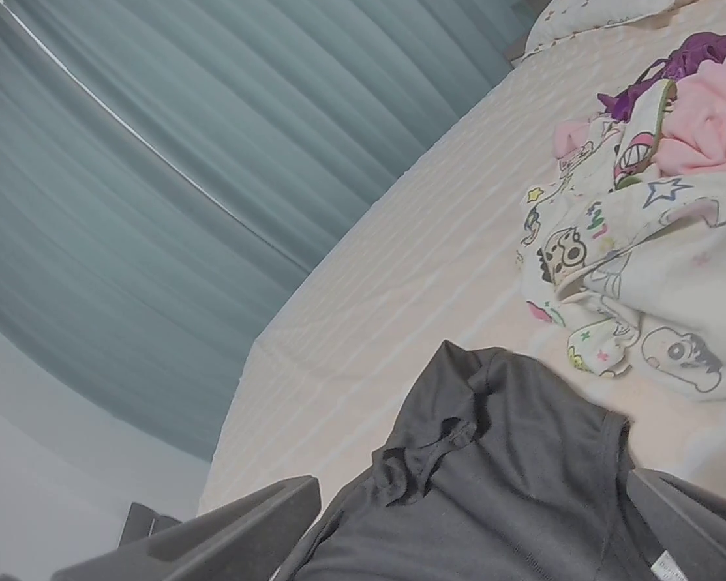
Query: Out of pixel (x=562, y=317) and pixel (x=675, y=505), which is closer in?
Result: pixel (x=675, y=505)
Query: Estimate depth: pixel (x=630, y=134). Roughly is fine.
Result: roughly 175 mm
Query: What distance separates pixel (x=687, y=161) from the camera? Roughly is fine.
Result: roughly 129 mm
Query: Which is closest to the camera between pixel (x=592, y=19) and pixel (x=565, y=518)?
Result: pixel (x=565, y=518)
Query: Depth reading at pixel (x=336, y=428)? Roughly is fine.
Result: roughly 446 mm
